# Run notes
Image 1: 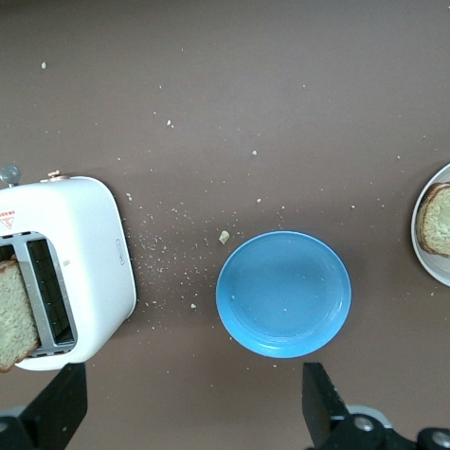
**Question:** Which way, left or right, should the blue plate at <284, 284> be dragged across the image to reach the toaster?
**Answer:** left

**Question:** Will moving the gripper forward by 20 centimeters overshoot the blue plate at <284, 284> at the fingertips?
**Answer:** no

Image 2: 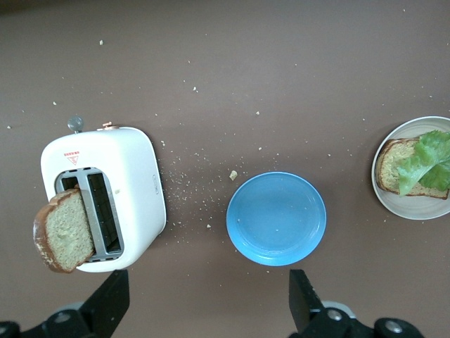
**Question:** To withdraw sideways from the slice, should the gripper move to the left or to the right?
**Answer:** right

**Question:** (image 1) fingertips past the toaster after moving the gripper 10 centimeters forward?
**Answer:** no

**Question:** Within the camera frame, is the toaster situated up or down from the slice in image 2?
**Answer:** up

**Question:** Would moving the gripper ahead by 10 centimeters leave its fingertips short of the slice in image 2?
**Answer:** yes

